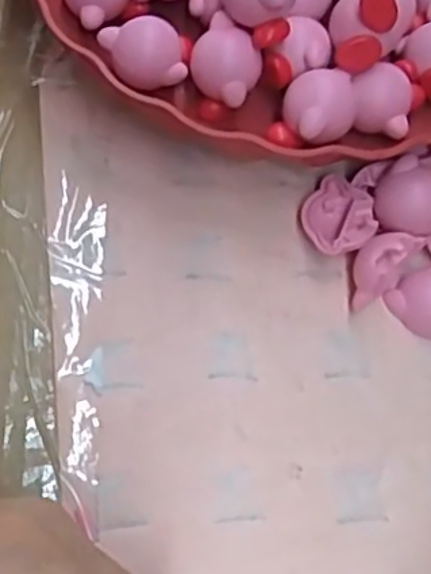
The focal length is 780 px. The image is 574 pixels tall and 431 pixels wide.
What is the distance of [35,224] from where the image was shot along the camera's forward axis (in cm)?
30.8

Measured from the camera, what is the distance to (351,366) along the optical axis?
1.035 feet

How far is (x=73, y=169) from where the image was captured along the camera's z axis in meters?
0.32

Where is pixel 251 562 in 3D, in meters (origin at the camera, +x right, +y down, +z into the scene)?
(0.012, 0.096, 0.281)

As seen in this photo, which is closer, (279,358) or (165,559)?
(165,559)

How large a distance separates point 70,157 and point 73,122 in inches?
0.68

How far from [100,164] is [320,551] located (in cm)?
17.1

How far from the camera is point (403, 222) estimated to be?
323 millimetres

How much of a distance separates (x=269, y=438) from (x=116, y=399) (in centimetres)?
5.9

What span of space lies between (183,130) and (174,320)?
0.09 m

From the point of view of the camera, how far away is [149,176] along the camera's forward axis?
327 mm

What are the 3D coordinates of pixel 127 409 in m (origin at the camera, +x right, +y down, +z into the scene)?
(-0.033, 0.045, 0.290)

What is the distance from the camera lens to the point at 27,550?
0.20 meters

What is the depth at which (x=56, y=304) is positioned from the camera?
29.6 centimetres

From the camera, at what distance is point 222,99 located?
0.33 m

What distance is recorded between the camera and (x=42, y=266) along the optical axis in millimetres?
302

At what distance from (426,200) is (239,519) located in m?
0.14

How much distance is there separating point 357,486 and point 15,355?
5.31 inches

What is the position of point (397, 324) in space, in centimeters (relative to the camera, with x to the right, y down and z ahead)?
(7.2, 1.5, 32.6)

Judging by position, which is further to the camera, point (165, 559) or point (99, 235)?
point (99, 235)
